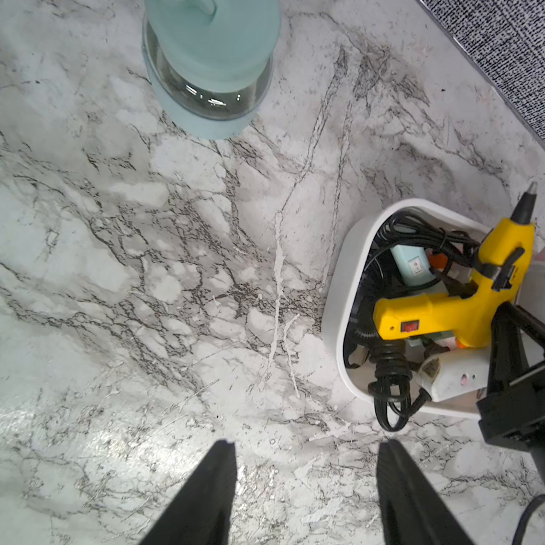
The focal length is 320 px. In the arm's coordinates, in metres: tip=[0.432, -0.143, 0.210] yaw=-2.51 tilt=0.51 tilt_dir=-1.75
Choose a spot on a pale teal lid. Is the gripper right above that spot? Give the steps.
Pale teal lid: at (213, 21)
Spot straight below the gripper: (215, 307)
Gap right in the picture ≈ -0.009 m
Gap up in the picture ≈ 0.157 m
Picture right, in the arm's axes = (cos(yaw), sin(yaw)) = (cos(-2.51), sin(-2.51)) = (-0.807, -0.590)
Picture up, in the arm's axes = (-sin(yaw), cos(yaw)) = (0.590, -0.807)
Move = gap right · picture right + gap up · picture up = -0.009 · (-0.807, -0.590) + 0.157 · (0.590, -0.807) = (0.100, -0.121) m
New position = tip + move = (0.432, -0.143) + (0.100, -0.121) = (0.532, -0.264) m
Length of the move = √(0.100² + (-0.121)²) = 0.157 m
Lined up (within 0.02 m)? 0.157 ≥ 0.02, so no
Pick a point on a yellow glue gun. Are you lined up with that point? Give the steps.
Yellow glue gun: at (420, 314)
Spot straight below the gripper: (215, 307)
Gap right in the picture ≈ 0.144 m
Gap up in the picture ≈ 0.002 m
Picture right, in the arm's axes = (cos(yaw), sin(yaw)) = (cos(-2.51), sin(-2.51)) = (-0.807, -0.590)
Picture up, in the arm's axes = (-sin(yaw), cos(yaw)) = (0.590, -0.807)
Move = gap right · picture right + gap up · picture up = 0.144 · (-0.807, -0.590) + 0.002 · (0.590, -0.807) = (-0.115, -0.087) m
New position = tip + move = (0.432, -0.143) + (-0.115, -0.087) = (0.317, -0.230) m
Length of the move = √((-0.115)² + (-0.087)²) = 0.144 m
Lined up (within 0.02 m)? 0.144 ≥ 0.02, so no
